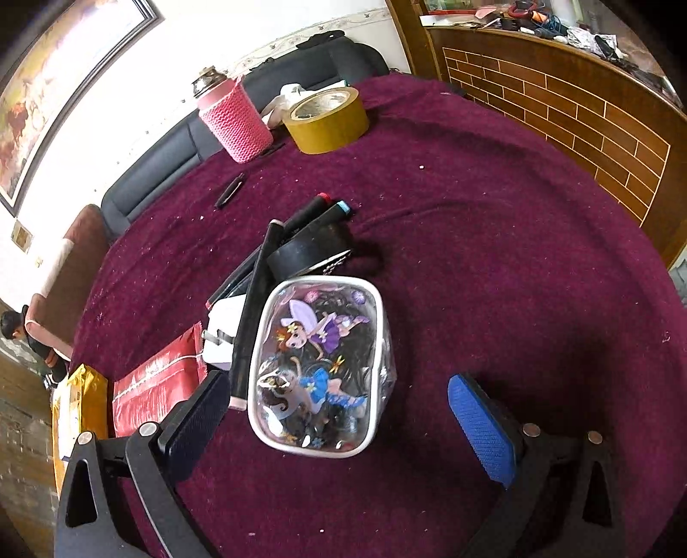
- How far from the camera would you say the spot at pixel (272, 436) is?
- 4.5 inches
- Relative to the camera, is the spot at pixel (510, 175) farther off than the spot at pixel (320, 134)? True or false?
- false
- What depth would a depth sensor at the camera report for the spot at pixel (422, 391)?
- 5.1 inches
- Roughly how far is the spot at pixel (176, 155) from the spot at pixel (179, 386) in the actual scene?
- 55.0 inches
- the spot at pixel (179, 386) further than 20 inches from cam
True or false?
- false
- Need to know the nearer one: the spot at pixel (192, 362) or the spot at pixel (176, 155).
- the spot at pixel (192, 362)
